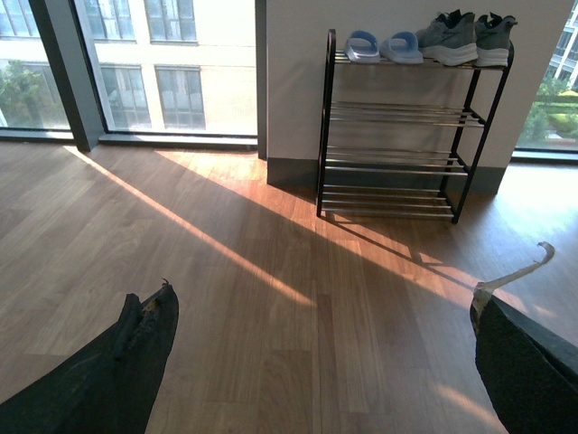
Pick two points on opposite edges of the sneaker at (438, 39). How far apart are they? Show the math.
Actual span ≈ 14.4 cm
Edges: (418, 41), (474, 36)
Apparent span = sqrt((474 - 418)^2 + (41 - 36)^2) = 56 px
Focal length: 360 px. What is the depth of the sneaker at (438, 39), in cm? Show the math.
Distance = focal length * actual span / apparent span = 360 * 14.4 / 56 = 92.6 cm
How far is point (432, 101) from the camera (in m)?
1.20
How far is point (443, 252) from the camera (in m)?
1.05
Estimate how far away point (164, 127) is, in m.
1.72
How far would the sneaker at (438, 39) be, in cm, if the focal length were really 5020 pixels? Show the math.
Distance = focal length * actual span / apparent span = 5020 * 14.4 / 56 = 1290.9 cm
